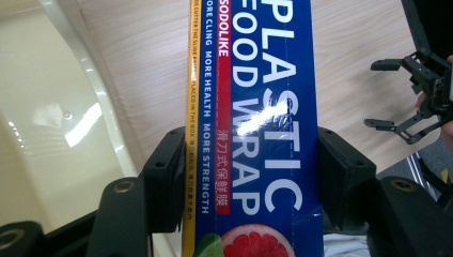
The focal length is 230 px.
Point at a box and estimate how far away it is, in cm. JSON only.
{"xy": [253, 216], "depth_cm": 8.4}
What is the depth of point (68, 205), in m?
0.311
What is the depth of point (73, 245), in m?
0.061
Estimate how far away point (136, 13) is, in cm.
32.9
